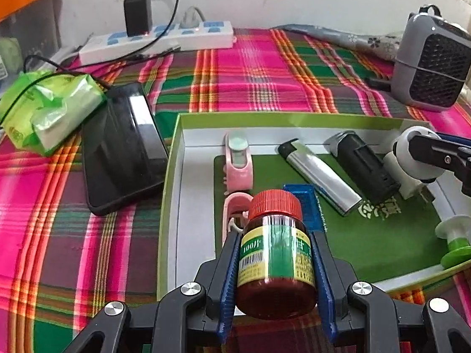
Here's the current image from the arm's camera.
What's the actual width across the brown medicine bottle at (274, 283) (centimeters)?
2.8 centimeters.
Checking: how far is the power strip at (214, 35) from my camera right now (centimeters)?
34.1 centimeters.
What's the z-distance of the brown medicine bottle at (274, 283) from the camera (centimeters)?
8.7 centimeters.
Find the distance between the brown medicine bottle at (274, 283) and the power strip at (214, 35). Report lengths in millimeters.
363 millimeters.
